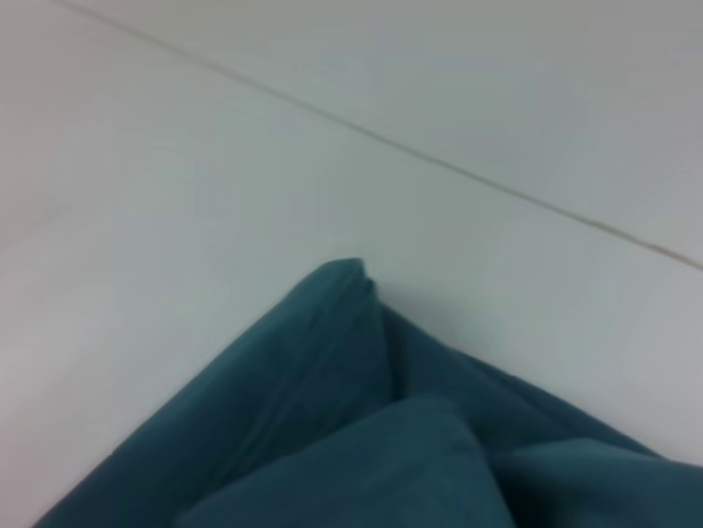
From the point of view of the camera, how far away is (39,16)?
558 mm

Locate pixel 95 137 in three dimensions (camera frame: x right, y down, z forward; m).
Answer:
(-0.150, -0.074, 0.451)

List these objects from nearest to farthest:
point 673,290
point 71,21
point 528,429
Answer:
1. point 528,429
2. point 673,290
3. point 71,21

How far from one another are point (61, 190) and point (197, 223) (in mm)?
90

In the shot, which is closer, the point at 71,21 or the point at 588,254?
the point at 588,254

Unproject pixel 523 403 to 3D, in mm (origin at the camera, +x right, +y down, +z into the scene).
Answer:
(65, 52, 284)

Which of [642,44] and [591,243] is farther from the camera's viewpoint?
[642,44]

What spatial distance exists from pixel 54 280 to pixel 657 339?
276 mm

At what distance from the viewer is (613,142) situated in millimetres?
382

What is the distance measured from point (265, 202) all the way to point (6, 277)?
0.132 m

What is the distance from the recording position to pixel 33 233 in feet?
1.310

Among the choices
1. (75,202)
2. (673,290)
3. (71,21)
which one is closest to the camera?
(673,290)

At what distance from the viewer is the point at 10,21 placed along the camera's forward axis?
0.560 meters

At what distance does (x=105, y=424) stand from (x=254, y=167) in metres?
0.160

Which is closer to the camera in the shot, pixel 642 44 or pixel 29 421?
pixel 29 421

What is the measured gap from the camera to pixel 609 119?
39.4 cm

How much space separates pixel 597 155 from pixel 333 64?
172mm

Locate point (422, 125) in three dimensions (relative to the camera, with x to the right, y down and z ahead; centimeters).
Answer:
(3.8, -7.5, 41.3)

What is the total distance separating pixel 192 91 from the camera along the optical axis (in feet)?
1.531

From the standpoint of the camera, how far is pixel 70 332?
34.8cm

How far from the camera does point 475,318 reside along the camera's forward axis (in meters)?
0.321

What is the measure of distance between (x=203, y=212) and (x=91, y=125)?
0.119 m

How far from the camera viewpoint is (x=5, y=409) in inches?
12.77
